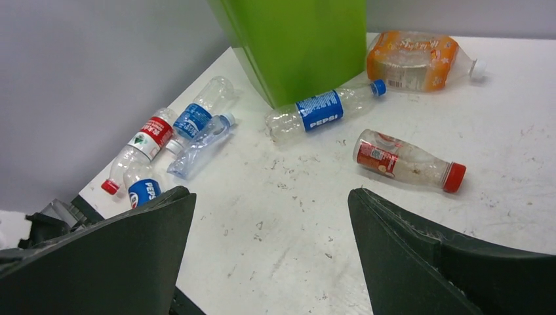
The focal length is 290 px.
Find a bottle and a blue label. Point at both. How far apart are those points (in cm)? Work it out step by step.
Bottle: at (400, 161), depth ≈ 39.7 cm
Blue label: at (321, 109), depth ≈ 51.8 cm
Offset in the image plane ≈ 12.9 cm
Depth offset = 51.8 - 39.7 = 12.1 cm
Straight-line distance = √(offset in the image plane² + depth offset²) = √(12.9² + 12.1²) = 17.7 cm
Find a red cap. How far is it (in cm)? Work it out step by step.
Pixel: (456, 174)
Edges: (450, 192), (459, 164)
Size in the image = √((459 - 450)² + (192 - 164)²) = 29 px
Actual size ≈ 3.9 cm
Depth = focal length × actual size / size in the image = 290 × 3.9 / 29 = 39.0 cm
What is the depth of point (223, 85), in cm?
67.8
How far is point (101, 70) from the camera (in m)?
0.673
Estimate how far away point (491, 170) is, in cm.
39.8
